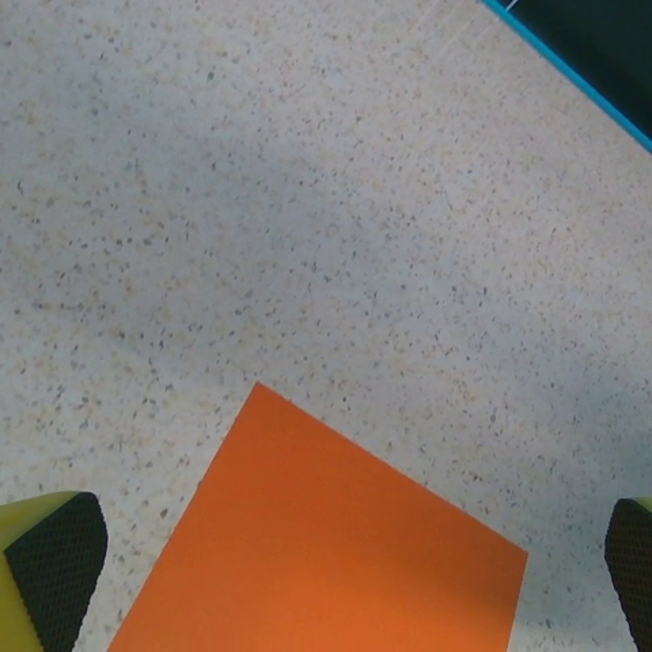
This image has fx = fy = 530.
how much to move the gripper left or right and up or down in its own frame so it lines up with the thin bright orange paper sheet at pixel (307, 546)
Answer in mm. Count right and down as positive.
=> -22, 130
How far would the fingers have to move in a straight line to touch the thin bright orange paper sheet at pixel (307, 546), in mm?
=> 168
